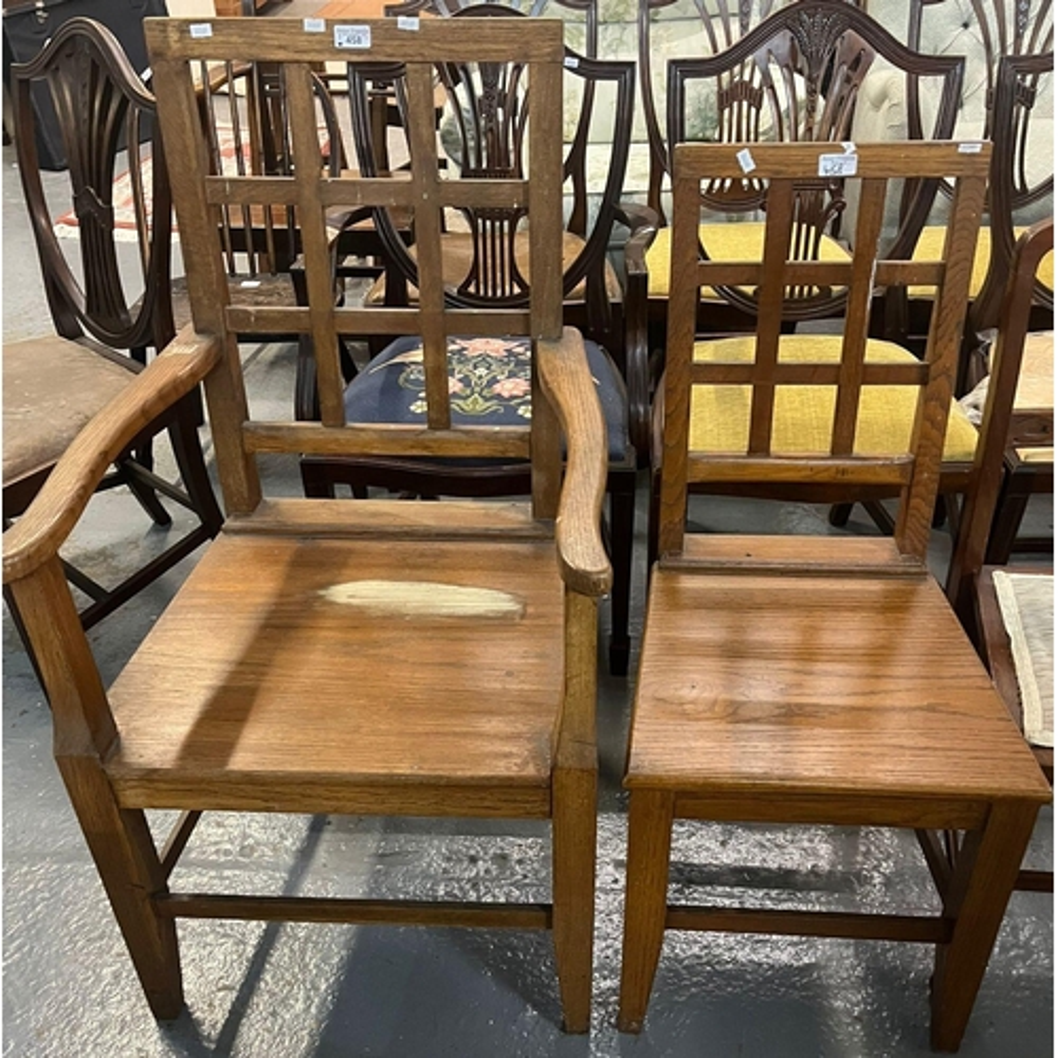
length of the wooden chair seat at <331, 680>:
0.51 m.
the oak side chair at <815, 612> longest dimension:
1.02 m.
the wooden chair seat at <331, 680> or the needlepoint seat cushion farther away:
The needlepoint seat cushion.
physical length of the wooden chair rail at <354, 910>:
0.45 m.
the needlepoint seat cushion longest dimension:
0.41 m.
